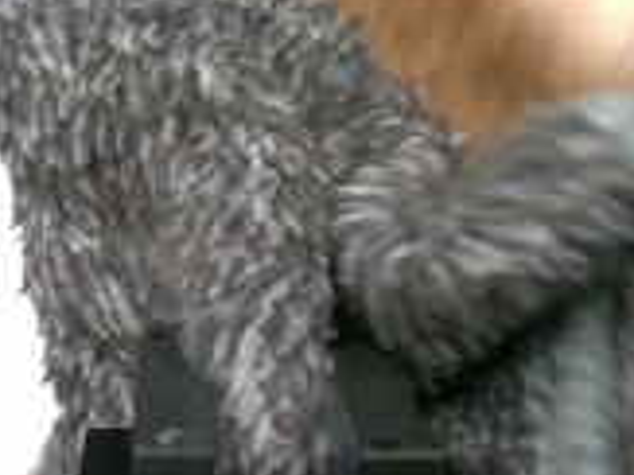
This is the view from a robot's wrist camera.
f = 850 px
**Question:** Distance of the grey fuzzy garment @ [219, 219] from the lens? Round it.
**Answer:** 10 cm

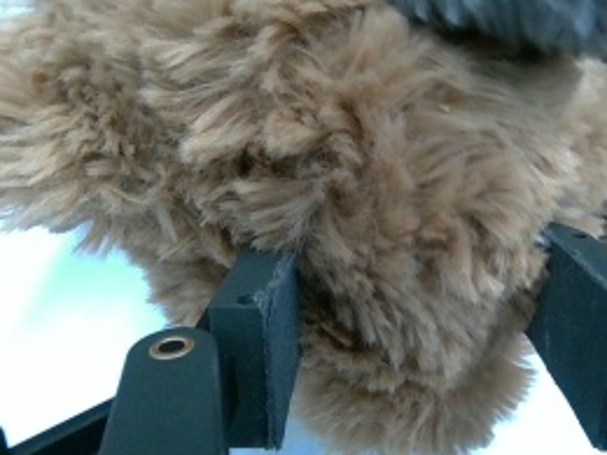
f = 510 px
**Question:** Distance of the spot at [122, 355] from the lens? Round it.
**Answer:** 17 cm

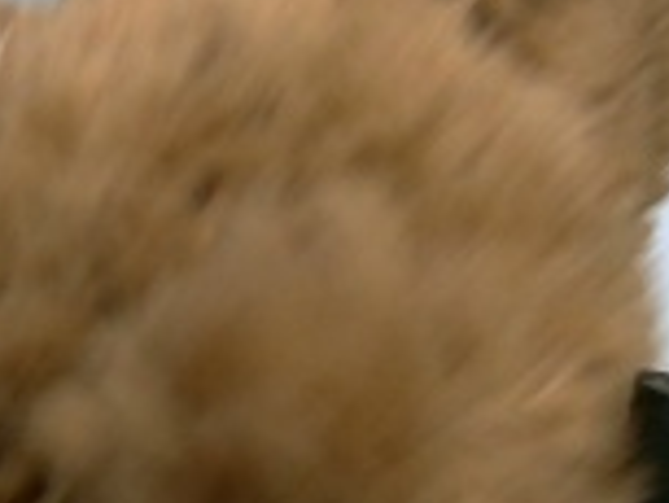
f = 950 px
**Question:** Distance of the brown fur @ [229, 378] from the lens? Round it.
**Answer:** 8 cm

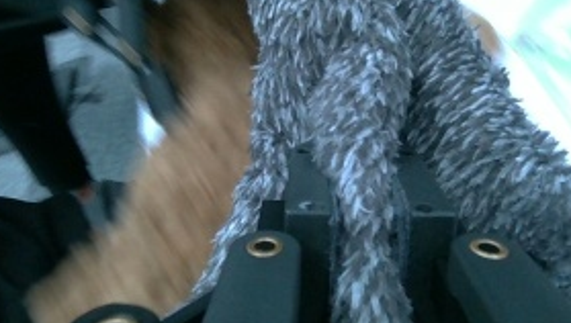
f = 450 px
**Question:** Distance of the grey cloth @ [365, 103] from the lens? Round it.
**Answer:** 9 cm

